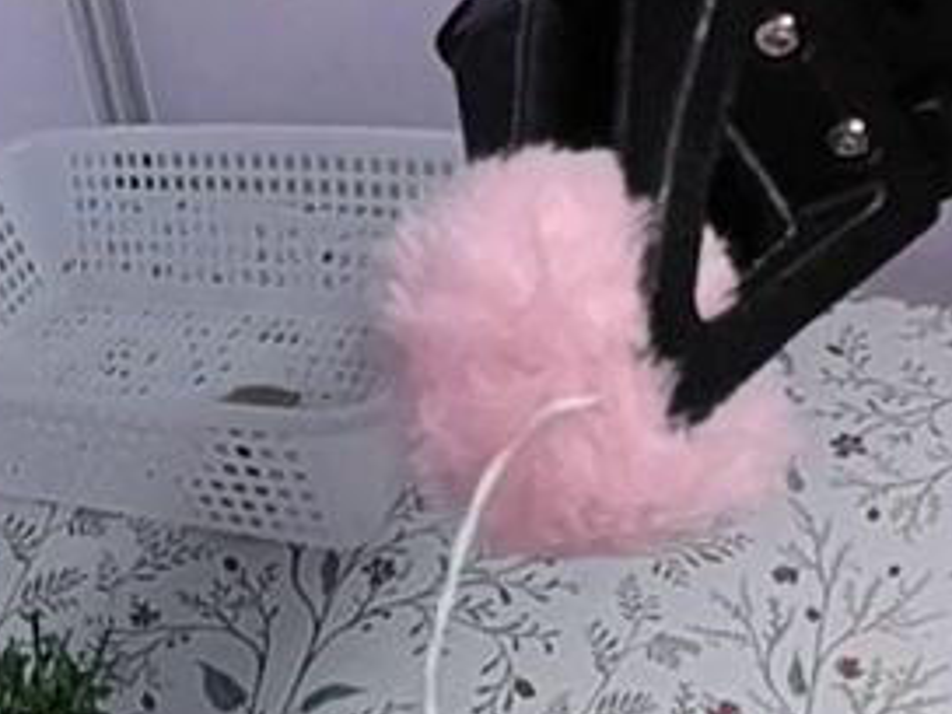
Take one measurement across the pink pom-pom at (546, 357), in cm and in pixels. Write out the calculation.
Real size ~ 5.4 cm
Endpoints: (432, 202), (681, 540)
Apparent size = sqrt((681 - 432)**2 + (540 - 202)**2) = 420 px
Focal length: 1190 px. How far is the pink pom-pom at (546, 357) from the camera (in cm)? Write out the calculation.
Distance from the camera = focal length * real size / apparent size = 1190 * 5.4 / 420 = 15.3 cm
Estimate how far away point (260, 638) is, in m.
0.500
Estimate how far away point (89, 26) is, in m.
0.869
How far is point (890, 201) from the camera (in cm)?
17.4
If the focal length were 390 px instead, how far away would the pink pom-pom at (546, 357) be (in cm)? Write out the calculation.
Distance from the camera = focal length * real size / apparent size = 390 * 5.4 / 420 = 5.0 cm
